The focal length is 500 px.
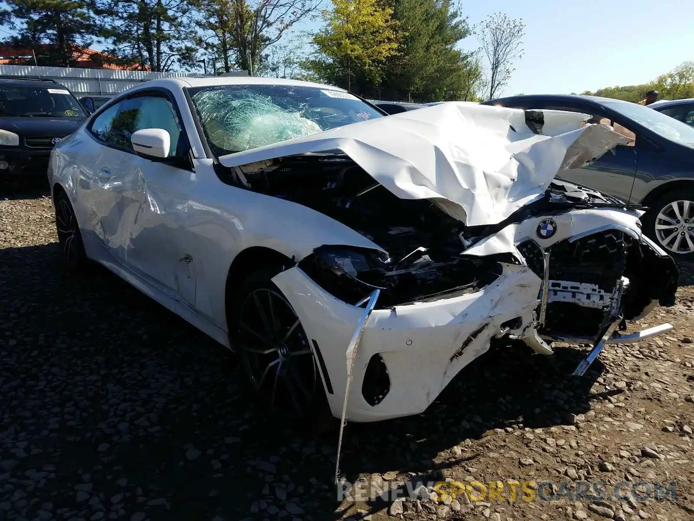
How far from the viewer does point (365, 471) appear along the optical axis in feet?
7.00

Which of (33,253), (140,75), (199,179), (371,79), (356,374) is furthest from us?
(371,79)

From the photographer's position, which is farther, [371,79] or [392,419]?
[371,79]

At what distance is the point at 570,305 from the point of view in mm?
2613

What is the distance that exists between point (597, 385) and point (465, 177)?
151cm

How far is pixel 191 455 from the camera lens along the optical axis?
223 cm

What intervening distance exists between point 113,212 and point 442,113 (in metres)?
2.40

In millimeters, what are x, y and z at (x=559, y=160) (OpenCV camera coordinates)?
(1104, -517, 2607)

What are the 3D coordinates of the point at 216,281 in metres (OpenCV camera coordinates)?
(-0.68, 0.11, 2.64)

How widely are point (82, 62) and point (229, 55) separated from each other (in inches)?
514

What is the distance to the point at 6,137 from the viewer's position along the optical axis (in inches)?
315

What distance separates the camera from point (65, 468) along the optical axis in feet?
7.10

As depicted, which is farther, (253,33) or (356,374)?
(253,33)

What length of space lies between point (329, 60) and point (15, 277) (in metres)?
28.0

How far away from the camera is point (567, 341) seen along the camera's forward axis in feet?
8.18

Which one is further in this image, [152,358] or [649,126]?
[649,126]

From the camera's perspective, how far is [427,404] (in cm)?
201

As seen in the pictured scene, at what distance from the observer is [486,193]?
2301 millimetres

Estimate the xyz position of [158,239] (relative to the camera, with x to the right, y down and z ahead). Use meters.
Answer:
(-1.17, -0.13, 3.11)

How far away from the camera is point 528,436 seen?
7.78 feet

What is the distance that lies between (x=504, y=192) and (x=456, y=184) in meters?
0.31

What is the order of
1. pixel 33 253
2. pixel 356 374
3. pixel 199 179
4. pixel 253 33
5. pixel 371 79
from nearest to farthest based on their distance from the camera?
1. pixel 356 374
2. pixel 199 179
3. pixel 33 253
4. pixel 253 33
5. pixel 371 79

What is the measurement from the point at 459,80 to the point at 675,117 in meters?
29.8
